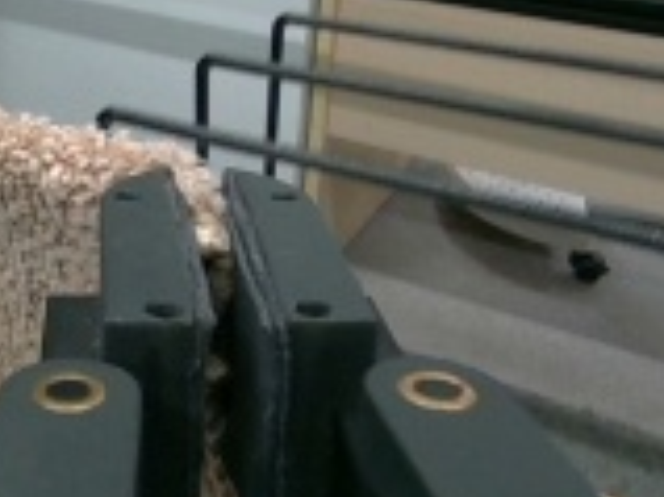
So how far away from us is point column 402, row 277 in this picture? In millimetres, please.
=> Roughly 1844 millimetres.
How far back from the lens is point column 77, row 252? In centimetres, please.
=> Roughly 15.3 centimetres.
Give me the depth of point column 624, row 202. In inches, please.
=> Roughly 58.2 inches.
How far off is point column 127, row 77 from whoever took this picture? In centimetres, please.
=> Roughly 169.1 centimetres.
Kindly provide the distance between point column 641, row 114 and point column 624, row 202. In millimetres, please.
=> Roughly 140 millimetres.
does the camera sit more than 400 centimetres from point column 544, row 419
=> No.
